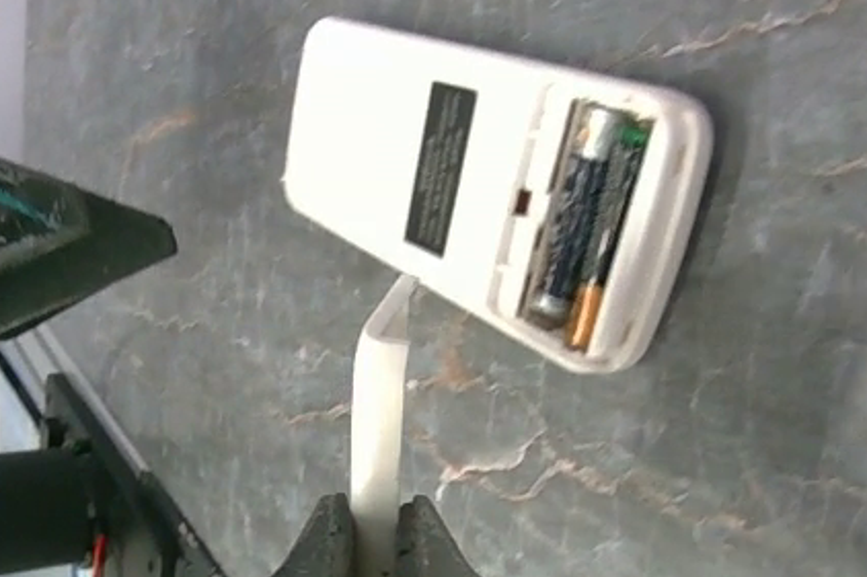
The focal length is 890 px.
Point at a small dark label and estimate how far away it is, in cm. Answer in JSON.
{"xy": [448, 101], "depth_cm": 19.5}
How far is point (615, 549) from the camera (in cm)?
18.9
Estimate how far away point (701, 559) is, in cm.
17.1
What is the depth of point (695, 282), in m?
0.168
